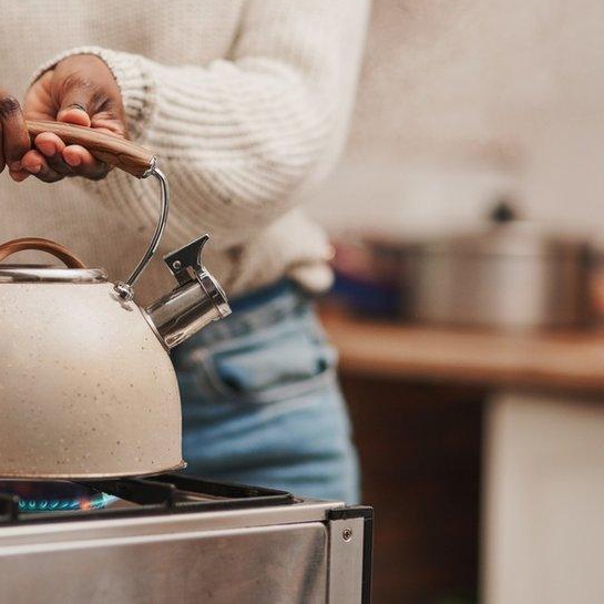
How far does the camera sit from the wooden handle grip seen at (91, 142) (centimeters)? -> ~122 centimeters
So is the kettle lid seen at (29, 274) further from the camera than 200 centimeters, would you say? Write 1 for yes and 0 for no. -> 0
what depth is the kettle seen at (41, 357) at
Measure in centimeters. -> ~118 centimeters
